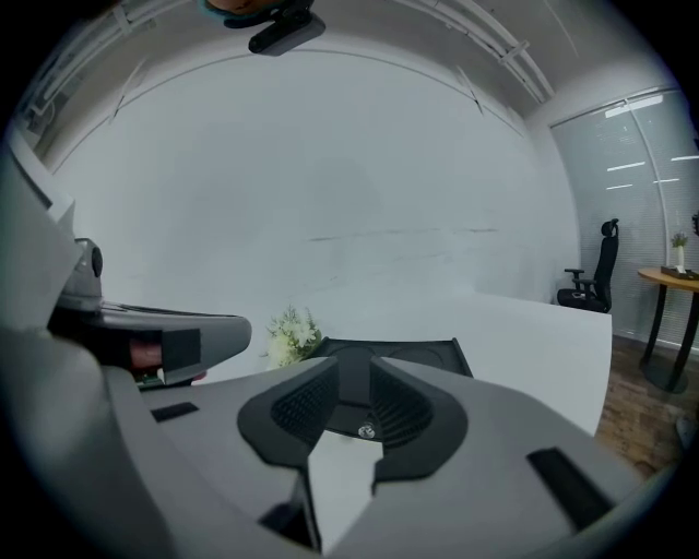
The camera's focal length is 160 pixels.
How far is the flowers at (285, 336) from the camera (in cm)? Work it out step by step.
Actual size ≈ 12.0 cm
Edges: (267, 343), (317, 325)
Size in pixels = √((317 − 267)² + (343 − 325)²) = 53 px
Depth = focal length × actual size / size in pixels = 160 × 12.0 / 53 = 36.2 cm
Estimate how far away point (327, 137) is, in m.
0.461
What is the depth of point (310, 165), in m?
0.457
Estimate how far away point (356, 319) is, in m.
0.536
